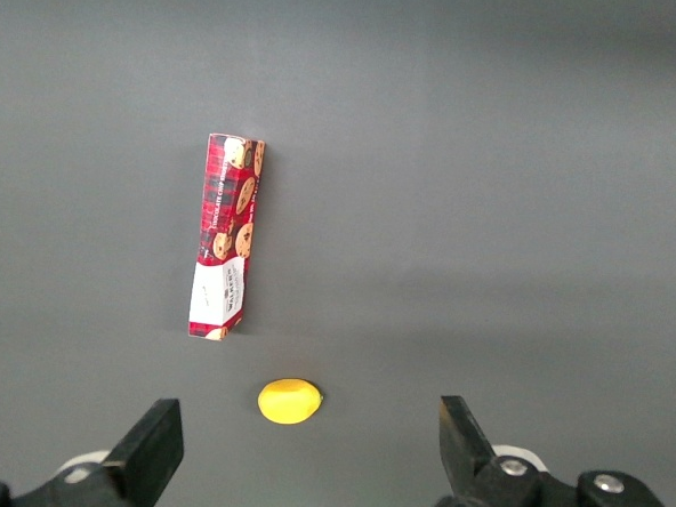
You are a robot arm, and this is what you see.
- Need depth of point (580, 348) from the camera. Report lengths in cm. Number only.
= 60.1
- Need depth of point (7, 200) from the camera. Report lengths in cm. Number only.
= 54.7
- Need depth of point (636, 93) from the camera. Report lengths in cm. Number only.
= 53.5
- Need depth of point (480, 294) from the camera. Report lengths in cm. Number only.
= 58.3
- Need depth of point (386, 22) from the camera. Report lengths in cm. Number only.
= 51.2
